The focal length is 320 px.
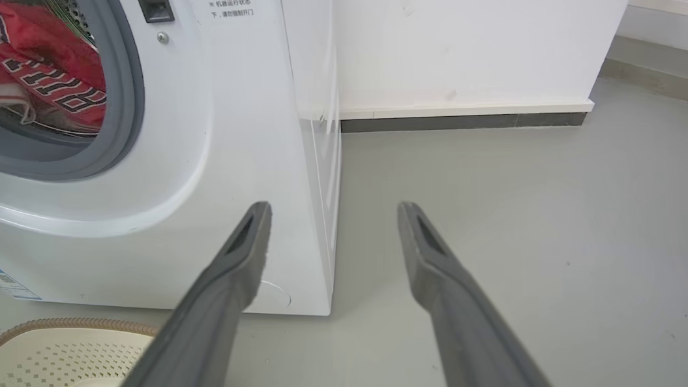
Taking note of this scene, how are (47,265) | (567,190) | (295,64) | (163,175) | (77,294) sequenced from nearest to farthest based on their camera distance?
(295,64) < (163,175) < (47,265) < (77,294) < (567,190)

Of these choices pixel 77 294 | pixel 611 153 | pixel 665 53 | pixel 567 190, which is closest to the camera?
pixel 77 294

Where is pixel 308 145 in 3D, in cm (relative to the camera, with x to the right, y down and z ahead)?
(-3.6, -5.0, 32.6)

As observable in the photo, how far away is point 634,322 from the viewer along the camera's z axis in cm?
51.5

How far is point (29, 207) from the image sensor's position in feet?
1.298

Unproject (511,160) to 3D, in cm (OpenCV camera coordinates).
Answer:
(42.2, -8.3, 83.0)

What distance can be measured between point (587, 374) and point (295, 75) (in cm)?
56.8

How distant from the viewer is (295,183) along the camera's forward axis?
32.6cm

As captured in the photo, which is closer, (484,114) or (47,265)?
(47,265)

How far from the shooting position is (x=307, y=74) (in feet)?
1.028

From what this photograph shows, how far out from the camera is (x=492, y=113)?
90.7cm

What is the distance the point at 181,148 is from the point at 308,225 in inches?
6.22

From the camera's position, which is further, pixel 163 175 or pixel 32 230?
pixel 32 230

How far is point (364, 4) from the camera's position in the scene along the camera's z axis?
0.741m

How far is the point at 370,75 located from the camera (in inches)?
33.64

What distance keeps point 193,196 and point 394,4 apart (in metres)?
0.652

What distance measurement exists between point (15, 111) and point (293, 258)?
0.418 metres

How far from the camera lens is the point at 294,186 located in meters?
0.329

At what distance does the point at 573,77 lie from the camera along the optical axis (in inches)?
32.89

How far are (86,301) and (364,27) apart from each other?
2.666ft

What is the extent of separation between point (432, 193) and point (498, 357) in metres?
0.720

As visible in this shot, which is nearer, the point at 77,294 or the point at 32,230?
the point at 32,230

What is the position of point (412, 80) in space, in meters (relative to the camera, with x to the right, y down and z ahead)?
(0.180, -0.300, 0.859)
